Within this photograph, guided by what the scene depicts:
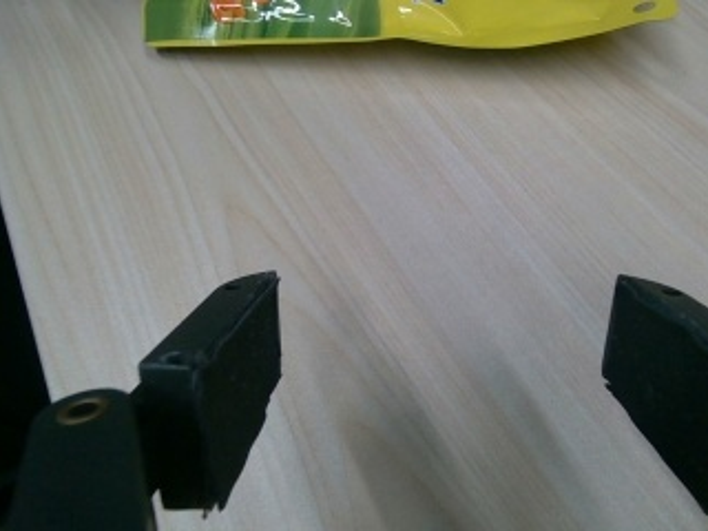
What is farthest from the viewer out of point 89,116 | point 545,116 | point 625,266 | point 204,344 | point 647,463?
point 89,116

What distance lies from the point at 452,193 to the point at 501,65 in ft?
0.21

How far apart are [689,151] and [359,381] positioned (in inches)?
5.28

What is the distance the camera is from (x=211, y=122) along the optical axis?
0.19 meters

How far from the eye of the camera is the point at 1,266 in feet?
0.85

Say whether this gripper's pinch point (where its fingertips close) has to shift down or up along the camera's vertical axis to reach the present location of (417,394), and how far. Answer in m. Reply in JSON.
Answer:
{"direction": "down", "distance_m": 0.029}

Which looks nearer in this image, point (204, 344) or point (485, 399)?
point (204, 344)

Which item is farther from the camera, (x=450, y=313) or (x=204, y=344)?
(x=450, y=313)

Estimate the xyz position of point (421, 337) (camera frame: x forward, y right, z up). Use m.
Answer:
(0.138, 0.020, -0.021)

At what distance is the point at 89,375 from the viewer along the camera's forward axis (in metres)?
0.15

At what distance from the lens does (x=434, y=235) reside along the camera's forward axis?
0.500 ft

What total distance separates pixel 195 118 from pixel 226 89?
0.02 metres

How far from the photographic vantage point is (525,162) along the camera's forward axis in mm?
160

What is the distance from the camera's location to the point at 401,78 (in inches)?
7.34

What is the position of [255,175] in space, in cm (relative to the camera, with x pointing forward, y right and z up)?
(17.4, -3.4, 3.2)

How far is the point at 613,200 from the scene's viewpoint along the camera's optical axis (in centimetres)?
14.9

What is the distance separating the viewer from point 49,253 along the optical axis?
0.556ft

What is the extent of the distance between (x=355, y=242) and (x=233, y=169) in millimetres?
55

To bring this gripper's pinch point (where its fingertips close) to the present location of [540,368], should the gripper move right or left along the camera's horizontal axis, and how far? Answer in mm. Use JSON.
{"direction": "right", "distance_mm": 33}

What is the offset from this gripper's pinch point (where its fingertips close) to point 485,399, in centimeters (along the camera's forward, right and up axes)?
(1.6, 1.7, -3.0)

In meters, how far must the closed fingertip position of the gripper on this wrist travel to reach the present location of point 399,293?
0.04

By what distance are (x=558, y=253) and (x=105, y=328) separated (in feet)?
0.46

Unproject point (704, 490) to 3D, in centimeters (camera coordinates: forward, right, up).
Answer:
(6.6, 5.1, -3.3)

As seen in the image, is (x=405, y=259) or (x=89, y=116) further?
(x=89, y=116)

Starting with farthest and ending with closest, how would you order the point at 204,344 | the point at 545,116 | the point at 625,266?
the point at 545,116 > the point at 625,266 > the point at 204,344

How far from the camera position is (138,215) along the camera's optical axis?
0.17 metres

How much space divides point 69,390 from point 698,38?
0.25 m
